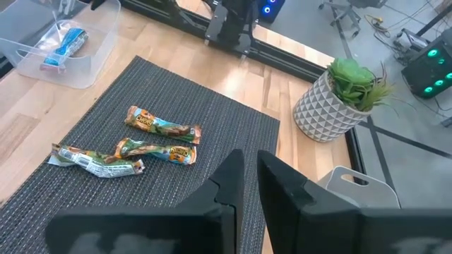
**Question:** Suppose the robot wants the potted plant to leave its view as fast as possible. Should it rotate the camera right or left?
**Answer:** left

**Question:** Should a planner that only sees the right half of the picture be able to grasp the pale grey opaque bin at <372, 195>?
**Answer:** yes

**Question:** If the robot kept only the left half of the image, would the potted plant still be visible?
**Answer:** no

